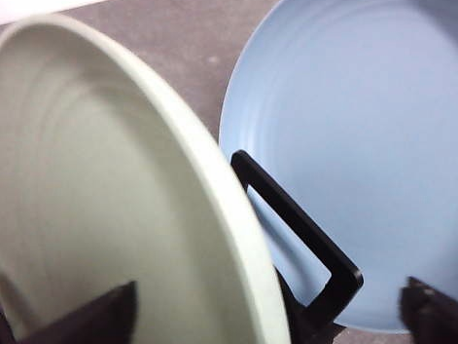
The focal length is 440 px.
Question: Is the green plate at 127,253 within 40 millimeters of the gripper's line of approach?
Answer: No

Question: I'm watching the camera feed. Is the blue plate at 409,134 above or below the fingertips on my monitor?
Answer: The blue plate at 409,134 appears above the fingertips in the picture.

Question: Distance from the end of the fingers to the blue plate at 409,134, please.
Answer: I estimate 6.3 inches.

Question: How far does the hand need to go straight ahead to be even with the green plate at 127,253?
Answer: It's 1.4 inches.

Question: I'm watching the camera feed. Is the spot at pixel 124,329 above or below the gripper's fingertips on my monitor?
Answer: The spot at pixel 124,329 appears below the gripper's fingertips in the image.

